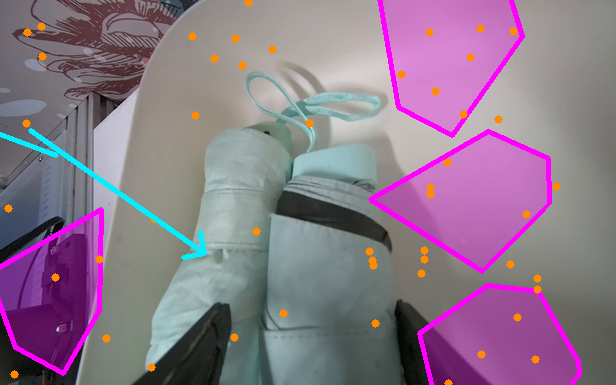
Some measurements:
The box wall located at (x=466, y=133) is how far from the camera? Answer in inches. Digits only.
4.9
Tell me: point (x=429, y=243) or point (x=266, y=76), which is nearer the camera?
point (x=429, y=243)
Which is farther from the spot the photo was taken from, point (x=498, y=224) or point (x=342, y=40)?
point (x=342, y=40)
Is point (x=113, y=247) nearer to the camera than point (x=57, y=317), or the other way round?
point (x=113, y=247)
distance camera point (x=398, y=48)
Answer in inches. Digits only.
5.8
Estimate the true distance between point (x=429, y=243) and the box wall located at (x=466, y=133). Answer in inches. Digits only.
2.5
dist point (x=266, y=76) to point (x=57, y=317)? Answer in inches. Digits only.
12.8
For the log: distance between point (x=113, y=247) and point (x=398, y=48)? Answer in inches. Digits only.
8.0
